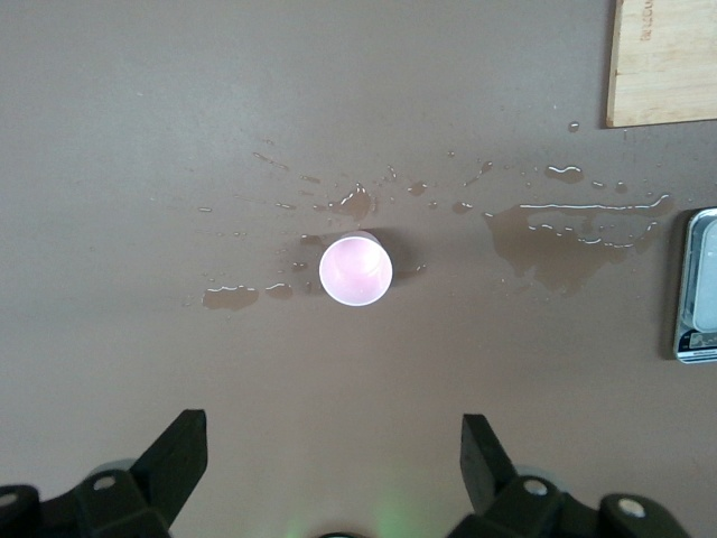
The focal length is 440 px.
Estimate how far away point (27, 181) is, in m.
0.514
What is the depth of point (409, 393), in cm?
60.3
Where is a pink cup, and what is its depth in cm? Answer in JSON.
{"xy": [357, 269], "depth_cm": 49.9}
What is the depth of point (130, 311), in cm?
56.6
